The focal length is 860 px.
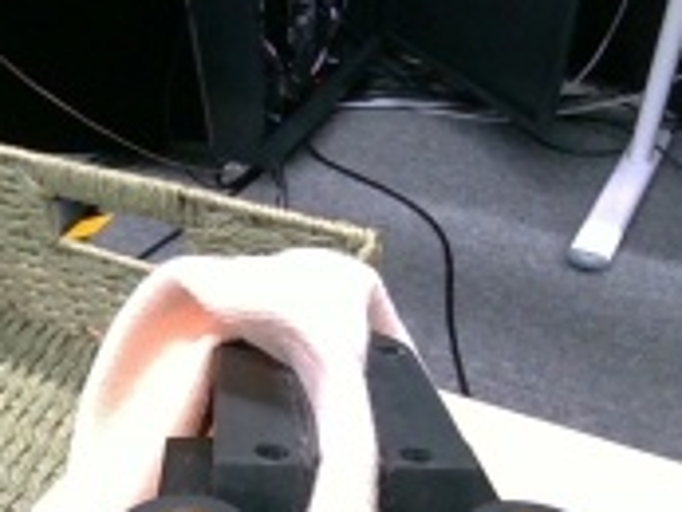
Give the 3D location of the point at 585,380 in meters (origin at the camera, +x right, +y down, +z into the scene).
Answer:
(0.357, 0.186, 1.312)

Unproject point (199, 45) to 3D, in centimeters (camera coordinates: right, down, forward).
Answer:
(-23.5, -34.2, 141.4)

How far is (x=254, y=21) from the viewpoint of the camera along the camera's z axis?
1.488m

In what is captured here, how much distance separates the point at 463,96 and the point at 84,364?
168.4cm

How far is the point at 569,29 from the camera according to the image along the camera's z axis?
1546 millimetres

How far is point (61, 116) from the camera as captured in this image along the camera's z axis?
1.574 metres

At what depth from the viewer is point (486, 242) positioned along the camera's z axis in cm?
158.4

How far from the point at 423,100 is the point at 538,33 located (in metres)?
0.434

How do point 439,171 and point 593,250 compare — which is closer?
point 593,250

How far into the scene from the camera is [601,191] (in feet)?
5.596

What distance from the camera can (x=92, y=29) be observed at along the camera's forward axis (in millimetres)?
1466

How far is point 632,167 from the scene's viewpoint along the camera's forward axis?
5.557 ft

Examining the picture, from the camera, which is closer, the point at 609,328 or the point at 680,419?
the point at 680,419

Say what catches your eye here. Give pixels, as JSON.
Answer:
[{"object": "pink fabric", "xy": [273, 289]}]

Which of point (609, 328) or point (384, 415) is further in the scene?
point (609, 328)

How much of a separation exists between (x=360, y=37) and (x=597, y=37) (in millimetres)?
497

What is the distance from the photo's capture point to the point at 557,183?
5.686 feet

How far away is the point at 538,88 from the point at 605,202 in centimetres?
24.5
